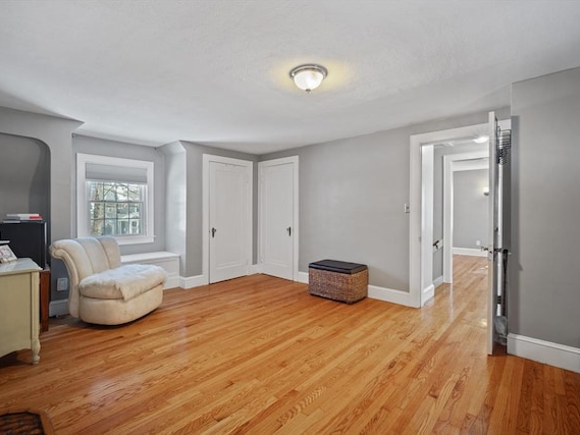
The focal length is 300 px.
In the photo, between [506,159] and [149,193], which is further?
[149,193]

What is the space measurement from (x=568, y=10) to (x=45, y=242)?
4.68m

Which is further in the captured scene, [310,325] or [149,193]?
[149,193]

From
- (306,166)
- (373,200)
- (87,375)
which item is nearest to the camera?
(87,375)

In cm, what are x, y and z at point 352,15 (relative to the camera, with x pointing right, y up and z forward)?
(35, 113, 169)

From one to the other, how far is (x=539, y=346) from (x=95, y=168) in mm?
5529

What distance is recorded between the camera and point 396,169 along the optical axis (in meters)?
3.98

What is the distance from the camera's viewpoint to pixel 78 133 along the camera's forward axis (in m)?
4.16

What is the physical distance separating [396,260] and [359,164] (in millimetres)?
1442

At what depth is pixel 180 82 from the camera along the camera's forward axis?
100 inches

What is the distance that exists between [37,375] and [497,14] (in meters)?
3.91

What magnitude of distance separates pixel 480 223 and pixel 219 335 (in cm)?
794

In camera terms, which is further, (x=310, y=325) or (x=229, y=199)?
(x=229, y=199)

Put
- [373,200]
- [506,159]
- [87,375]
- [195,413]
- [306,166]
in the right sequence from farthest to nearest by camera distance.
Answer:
[306,166] > [373,200] > [506,159] > [87,375] > [195,413]

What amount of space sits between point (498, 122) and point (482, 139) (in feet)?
1.90

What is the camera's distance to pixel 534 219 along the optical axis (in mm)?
2505

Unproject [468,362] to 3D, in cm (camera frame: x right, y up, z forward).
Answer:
(148, -120, 249)

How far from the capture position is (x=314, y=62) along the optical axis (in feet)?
7.26

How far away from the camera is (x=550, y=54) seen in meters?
2.11

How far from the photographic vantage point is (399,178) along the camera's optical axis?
396cm

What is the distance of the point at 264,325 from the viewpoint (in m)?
3.27

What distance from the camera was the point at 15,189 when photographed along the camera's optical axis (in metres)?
3.52

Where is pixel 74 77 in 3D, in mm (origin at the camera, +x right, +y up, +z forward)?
(-1759, 1142, 2454)
